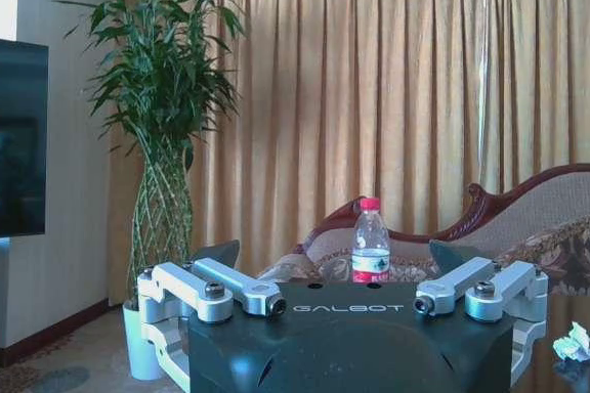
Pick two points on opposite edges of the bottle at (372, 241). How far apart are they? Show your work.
Real size ≈ 5.8 cm
Edge pixels: (353, 241), (388, 241)
Size in the image = 388 - 353 = 35 px
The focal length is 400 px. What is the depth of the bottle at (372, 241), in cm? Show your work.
Distance from the camera = focal length × real size / size in the image = 400 × 5.8 / 35 = 66.3 cm
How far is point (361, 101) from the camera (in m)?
2.627
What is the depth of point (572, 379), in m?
0.507
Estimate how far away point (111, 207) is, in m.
2.860
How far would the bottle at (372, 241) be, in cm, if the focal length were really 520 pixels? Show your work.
Distance from the camera = focal length × real size / size in the image = 520 × 5.8 / 35 = 86.2 cm
